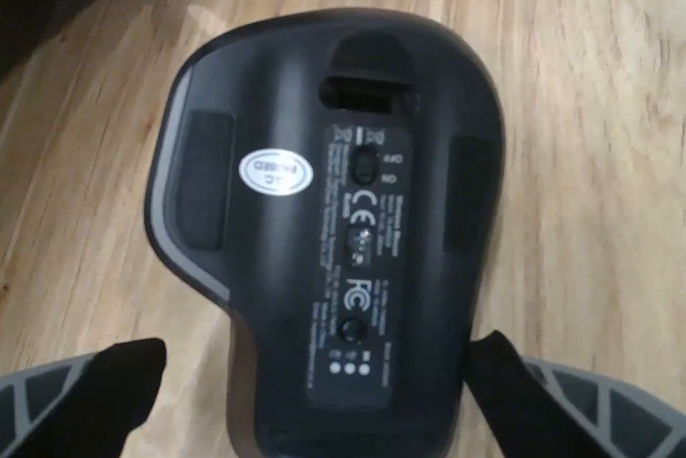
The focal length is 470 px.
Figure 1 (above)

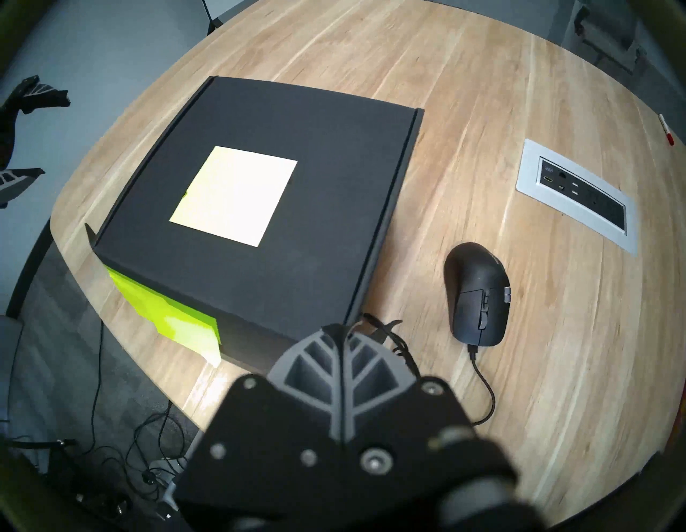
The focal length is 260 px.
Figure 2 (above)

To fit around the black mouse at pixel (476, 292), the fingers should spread 0.069 m.
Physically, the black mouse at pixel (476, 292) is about 0.122 m in length.
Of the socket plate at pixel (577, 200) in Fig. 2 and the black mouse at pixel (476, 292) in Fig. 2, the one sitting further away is the socket plate.
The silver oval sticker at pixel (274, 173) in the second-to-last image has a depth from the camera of 0.102 m.
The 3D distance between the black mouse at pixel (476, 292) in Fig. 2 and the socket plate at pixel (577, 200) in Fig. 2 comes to 0.268 m.
